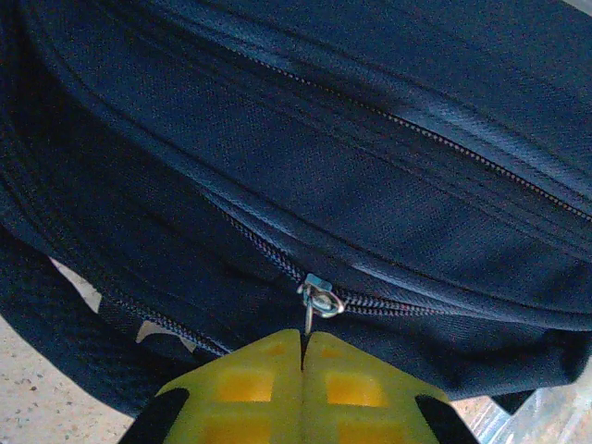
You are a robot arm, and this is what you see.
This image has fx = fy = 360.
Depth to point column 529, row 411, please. It's roughly 26.3 centimetres from the lens.
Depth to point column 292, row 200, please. It's roughly 10.8 centimetres from the lens.
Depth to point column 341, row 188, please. It's roughly 10.8 centimetres from the lens.
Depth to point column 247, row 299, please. It's roughly 12.9 centimetres from the lens.
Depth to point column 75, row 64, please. It's roughly 10.6 centimetres from the lens.
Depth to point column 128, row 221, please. It's roughly 12.7 centimetres from the lens.
